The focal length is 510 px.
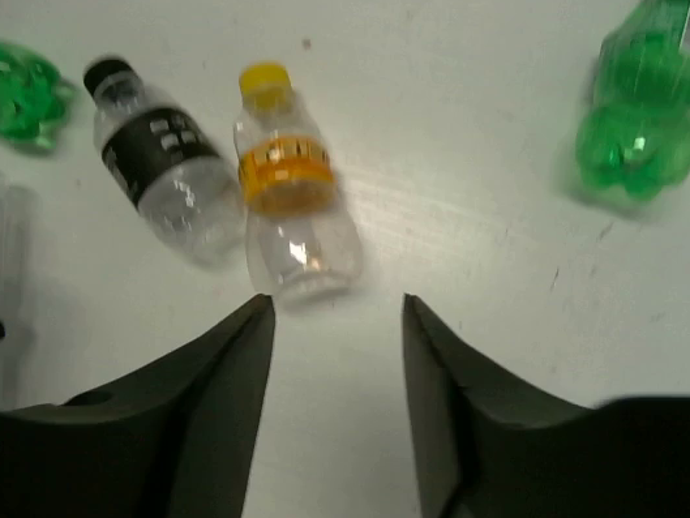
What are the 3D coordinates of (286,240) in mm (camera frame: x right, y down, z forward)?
(-36, -12, 321)

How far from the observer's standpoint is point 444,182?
1.079 ft

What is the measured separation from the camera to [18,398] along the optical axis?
0.349 metres

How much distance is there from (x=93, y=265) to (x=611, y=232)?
34.1 cm

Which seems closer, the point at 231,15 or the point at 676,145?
the point at 676,145

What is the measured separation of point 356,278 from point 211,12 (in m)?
0.217

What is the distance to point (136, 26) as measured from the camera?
368 millimetres

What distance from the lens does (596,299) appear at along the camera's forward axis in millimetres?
310

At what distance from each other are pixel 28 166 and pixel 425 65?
289 millimetres

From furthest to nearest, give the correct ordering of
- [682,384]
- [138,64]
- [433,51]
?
[138,64] > [433,51] > [682,384]

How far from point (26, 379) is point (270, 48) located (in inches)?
11.03

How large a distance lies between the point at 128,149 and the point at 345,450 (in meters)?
0.221

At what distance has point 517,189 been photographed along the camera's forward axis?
0.323 meters

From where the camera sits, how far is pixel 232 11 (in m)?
0.360

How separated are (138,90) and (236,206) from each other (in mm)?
92

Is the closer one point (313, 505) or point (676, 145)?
point (676, 145)

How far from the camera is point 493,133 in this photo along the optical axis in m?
0.328

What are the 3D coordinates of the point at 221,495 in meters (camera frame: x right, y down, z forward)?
(-0.024, 0.045, 0.099)

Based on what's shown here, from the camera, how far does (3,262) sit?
0.361 metres

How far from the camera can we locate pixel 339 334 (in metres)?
0.327

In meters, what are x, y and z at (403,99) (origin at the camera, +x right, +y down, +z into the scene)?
(0.039, -0.106, 0.338)

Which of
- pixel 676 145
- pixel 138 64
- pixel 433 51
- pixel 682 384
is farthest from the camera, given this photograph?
pixel 138 64

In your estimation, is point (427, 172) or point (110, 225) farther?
point (110, 225)
